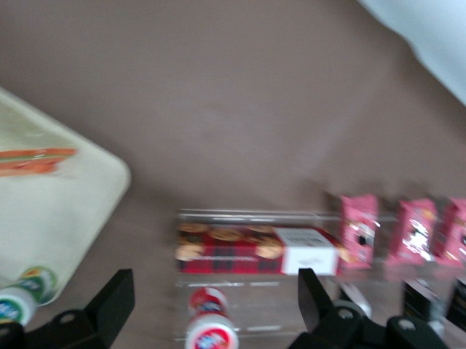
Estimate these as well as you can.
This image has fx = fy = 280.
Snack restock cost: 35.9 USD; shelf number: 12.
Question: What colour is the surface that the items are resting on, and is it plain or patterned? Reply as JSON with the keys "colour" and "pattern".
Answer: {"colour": "greyish brown", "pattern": "plain"}

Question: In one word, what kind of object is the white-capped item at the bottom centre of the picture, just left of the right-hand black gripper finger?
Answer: Bottle

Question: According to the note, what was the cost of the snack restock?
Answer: The snack restock cost 35.9 USD.

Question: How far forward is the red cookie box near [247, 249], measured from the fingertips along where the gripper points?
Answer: Looking down the gripper's axis, the fingertips are behind the red cookie box near [247, 249] by 21.0 cm.

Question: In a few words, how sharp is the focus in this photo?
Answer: Soft and slightly blurry

